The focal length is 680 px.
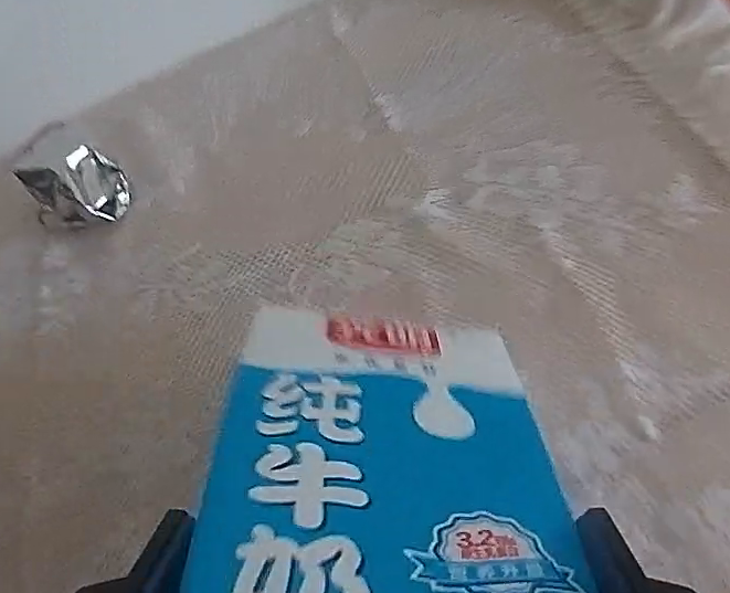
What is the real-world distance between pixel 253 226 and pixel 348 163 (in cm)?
4.6

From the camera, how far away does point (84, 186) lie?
280 millimetres

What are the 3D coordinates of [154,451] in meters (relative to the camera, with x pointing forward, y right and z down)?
(0.217, -0.071, 0.051)

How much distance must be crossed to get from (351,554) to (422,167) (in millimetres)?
191

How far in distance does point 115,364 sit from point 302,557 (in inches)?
6.74

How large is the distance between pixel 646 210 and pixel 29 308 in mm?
253

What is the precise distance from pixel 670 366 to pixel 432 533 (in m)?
0.124

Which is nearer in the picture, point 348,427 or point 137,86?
point 348,427

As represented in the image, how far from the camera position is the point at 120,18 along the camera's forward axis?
1.083 feet

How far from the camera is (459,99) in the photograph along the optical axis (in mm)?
281

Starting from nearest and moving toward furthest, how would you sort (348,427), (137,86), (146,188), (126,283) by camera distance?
(348,427) < (126,283) < (146,188) < (137,86)

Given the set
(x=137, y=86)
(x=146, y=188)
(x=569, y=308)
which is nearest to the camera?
(x=569, y=308)

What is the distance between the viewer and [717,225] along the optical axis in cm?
21.4

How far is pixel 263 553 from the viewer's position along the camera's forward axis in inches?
3.66

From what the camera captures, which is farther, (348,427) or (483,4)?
(483,4)

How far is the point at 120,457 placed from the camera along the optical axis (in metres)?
0.218

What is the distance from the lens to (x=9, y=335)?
26.8 centimetres

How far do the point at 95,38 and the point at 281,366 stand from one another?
0.909 ft

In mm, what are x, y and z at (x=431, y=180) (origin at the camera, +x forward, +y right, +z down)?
(256, 25, -44)

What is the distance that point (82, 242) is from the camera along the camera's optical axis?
289mm

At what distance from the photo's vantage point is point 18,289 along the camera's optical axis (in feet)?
0.929

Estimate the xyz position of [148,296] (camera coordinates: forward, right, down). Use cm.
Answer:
(25.8, -8.5, -0.1)

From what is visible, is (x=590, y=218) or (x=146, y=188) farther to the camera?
(x=146, y=188)
